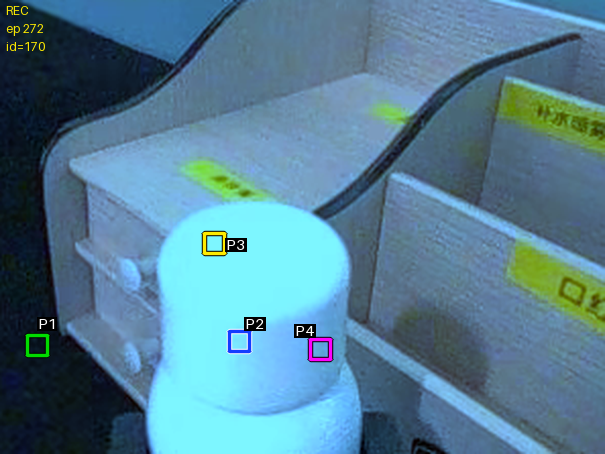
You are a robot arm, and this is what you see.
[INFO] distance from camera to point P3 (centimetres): 13.4
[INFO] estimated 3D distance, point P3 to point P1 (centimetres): 23.4
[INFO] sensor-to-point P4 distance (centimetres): 13.3
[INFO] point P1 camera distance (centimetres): 33.9
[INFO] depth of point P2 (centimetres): 12.6
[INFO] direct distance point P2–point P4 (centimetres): 1.5
